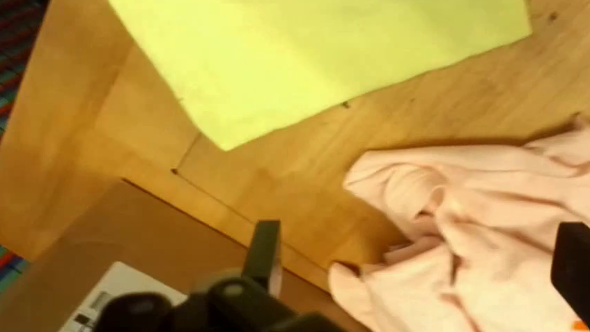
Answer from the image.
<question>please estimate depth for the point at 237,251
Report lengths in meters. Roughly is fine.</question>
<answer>about 0.47 m</answer>
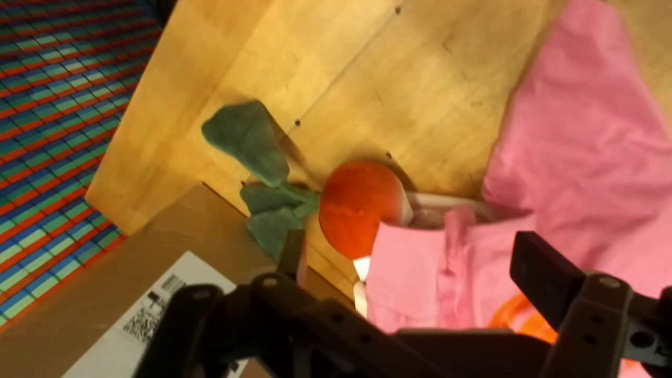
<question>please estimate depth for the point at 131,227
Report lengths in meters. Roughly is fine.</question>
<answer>about 0.51 m</answer>
